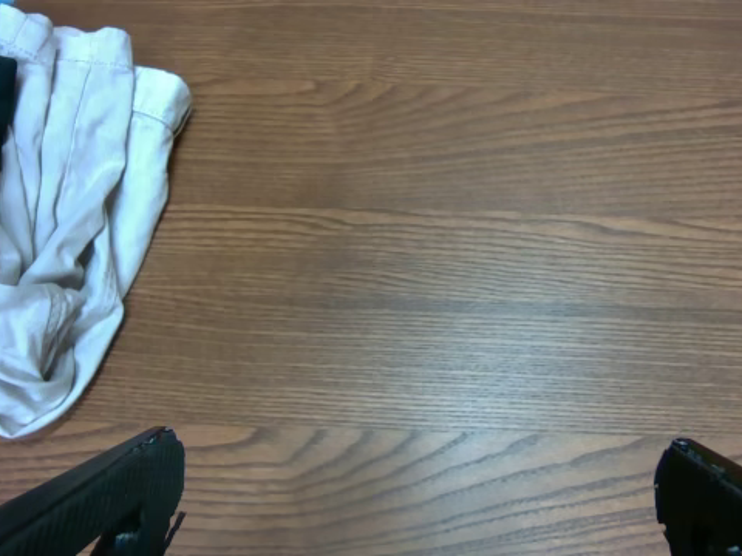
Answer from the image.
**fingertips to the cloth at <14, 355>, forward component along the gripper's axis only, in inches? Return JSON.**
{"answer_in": 6.1}

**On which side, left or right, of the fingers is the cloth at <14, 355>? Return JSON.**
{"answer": "left"}

